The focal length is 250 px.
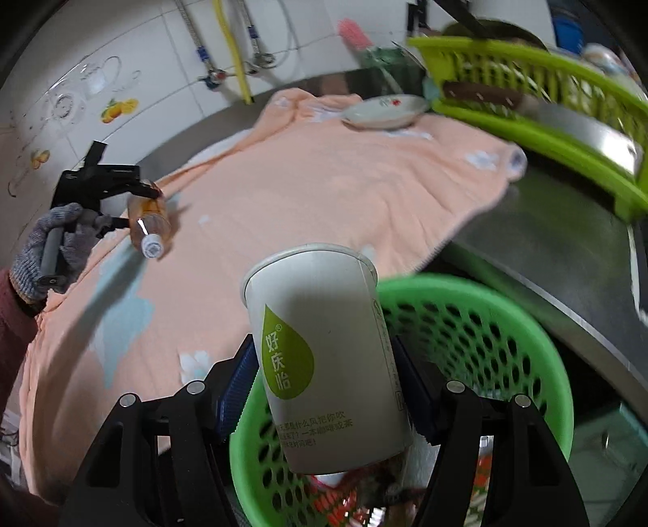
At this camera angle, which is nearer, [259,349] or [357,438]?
[357,438]

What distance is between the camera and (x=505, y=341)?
0.176 metres

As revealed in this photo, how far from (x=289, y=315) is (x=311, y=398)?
3.1cm

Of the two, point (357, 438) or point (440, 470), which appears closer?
point (440, 470)

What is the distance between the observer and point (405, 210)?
22.5 centimetres

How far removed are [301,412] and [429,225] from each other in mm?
191

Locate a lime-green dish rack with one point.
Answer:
(540, 134)

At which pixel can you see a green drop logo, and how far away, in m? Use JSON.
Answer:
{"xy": [289, 361], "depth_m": 0.084}

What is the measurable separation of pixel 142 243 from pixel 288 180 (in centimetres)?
22.7

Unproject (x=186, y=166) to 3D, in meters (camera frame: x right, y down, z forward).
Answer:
(-0.313, -0.252, 0.470)

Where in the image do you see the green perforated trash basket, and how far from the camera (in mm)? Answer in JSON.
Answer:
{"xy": [486, 337], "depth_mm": 196}

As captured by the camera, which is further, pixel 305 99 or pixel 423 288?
pixel 305 99

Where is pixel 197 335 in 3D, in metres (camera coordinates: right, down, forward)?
(-0.108, 0.050, 0.189)

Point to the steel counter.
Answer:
[547, 251]

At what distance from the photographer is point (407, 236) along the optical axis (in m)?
0.217

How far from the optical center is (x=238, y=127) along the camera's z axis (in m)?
0.530

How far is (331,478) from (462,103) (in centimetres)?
48.7

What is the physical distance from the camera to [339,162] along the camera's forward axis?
31.8 cm

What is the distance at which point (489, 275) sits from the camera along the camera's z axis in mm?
180

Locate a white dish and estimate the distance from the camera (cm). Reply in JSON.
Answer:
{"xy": [381, 112], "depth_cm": 43.0}

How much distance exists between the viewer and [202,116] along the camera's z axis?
1.566 feet

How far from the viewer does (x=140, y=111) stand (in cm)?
36.7

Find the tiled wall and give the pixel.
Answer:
(227, 61)
